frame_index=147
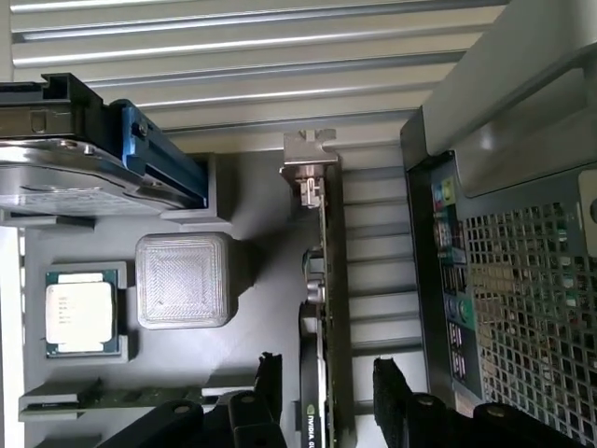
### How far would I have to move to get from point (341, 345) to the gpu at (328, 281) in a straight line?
about 91 millimetres

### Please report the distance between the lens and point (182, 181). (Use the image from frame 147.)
about 180 millimetres

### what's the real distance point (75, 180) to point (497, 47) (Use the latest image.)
about 158 millimetres

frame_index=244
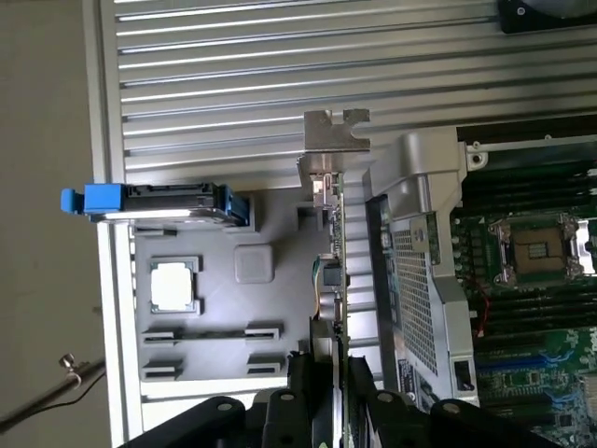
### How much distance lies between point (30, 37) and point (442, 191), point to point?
about 1637 millimetres

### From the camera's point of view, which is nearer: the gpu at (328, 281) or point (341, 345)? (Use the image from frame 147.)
the gpu at (328, 281)

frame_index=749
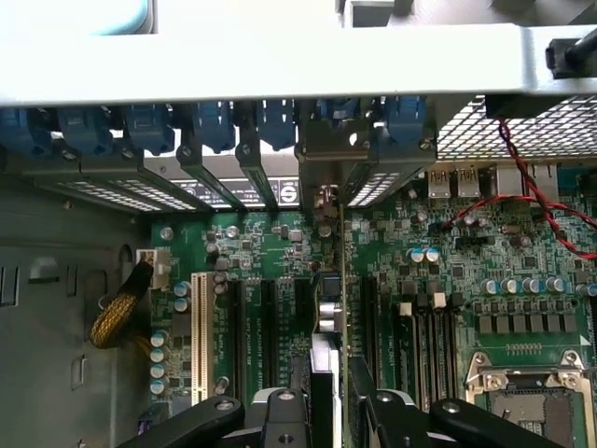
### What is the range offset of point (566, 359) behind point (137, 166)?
about 97 millimetres

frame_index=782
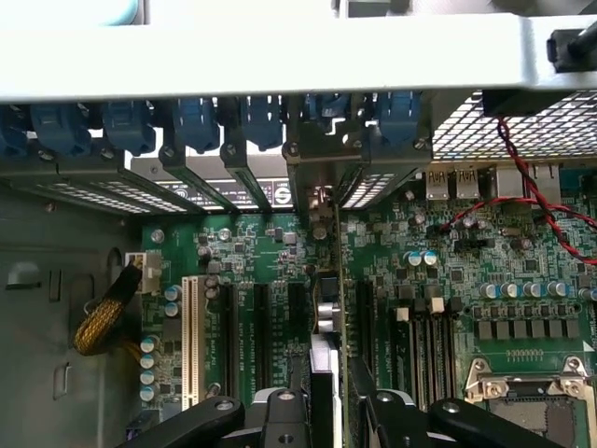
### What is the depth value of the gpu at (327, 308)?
about 163 millimetres

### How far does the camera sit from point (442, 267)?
about 224 millimetres

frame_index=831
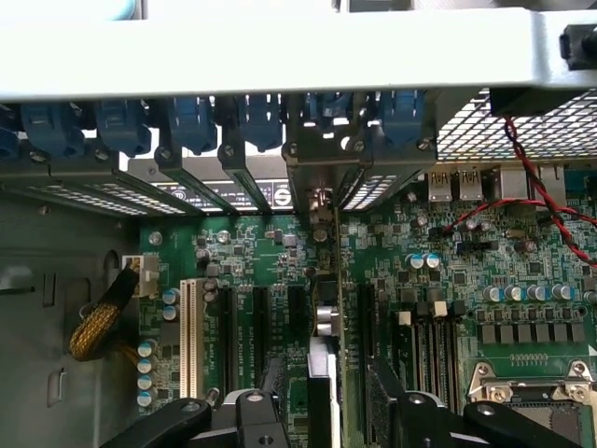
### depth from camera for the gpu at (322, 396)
about 145 millimetres

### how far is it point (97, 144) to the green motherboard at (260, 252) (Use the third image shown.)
about 129 millimetres

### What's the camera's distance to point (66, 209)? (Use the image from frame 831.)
about 167 millimetres

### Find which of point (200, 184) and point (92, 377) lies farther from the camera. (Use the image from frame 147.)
point (92, 377)

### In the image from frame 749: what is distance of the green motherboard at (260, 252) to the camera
about 232 millimetres

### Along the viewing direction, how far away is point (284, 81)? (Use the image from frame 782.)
about 78 millimetres

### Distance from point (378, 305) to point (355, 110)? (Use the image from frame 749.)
about 139 millimetres

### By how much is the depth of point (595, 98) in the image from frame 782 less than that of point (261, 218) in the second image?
292 millimetres

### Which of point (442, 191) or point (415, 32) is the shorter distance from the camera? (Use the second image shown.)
point (442, 191)

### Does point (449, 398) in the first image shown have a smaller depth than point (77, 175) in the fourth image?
no

